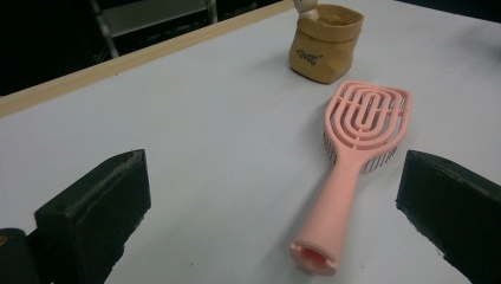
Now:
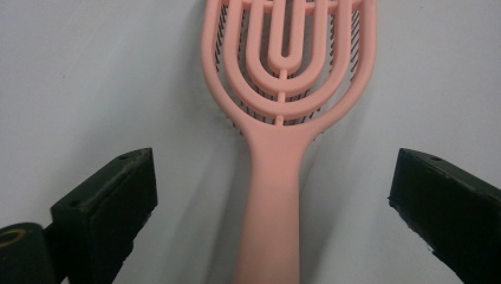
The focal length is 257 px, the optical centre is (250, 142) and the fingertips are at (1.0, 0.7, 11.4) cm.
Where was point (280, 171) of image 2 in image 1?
[350, 166]
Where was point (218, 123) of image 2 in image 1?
[318, 152]
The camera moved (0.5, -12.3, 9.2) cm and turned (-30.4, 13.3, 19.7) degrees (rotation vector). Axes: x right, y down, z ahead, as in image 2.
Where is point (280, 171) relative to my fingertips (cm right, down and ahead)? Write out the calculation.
Match in image 1: (350, 166)
Lens distortion: small
Corrected for the turn = (350, 166) rotated by (30.4, -13.3, -19.7) degrees = (271, -2)
Disparity in y = -2 - 171 = -173 px
Pixels from centre = -2 - 142 = -144 px
Depth = (focal length * move down - pixels from centre * move ahead) / disparity = (257 * (-12.3) - (-144) * 9.2) / (-173) = (-3161.1 - (-1324.8)) / (-173) = -1836.3 / (-173) = 10.6 cm
Right of the camera = (x - centre x) * depth / focal length = (280 - 250) * 10.6 / 257 = 1.2 cm
Down from the camera = (y - centre y) * depth / focal length = (171 - 142) * 10.6 / 257 = 1.2 cm
Offset = (right, down, depth) - fingertips = (1.2, 1.2, 10.6) - (1.0, 0.7, 11.4) = (0.2, 0.5, -0.8) cm
Between the fingers? yes
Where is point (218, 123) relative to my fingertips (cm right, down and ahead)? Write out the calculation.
Match in image 1: (318, 152)
Lens distortion: small
Corrected for the turn = (318, 152) rotated by (30.4, -13.3, -19.7) degrees = (236, -8)
Disparity in y = -8 - 123 = -131 px
Pixels from centre = -8 - 142 = -150 px
Depth = (focal length * move down - pixels from centre * move ahead) / disparity = (257 * (-12.3) - (-150) * 9.2) / (-131) = (-3161.1 - (-1380)) / (-131) = -1781.1 / (-131) = 13.6 cm
Right of the camera = (x - centre x) * depth / focal length = (218 - 250) * 13.6 / 257 = -1.7 cm
Down from the camera = (y - centre y) * depth / focal length = (123 - 142) * 13.6 / 257 = -1.0 cm
Offset = (right, down, depth) - fingertips = (-1.7, -1.0, 13.6) - (1.0, 0.7, 11.4) = (-2.7, -1.7, 2.2) cm
Between the fingers? no
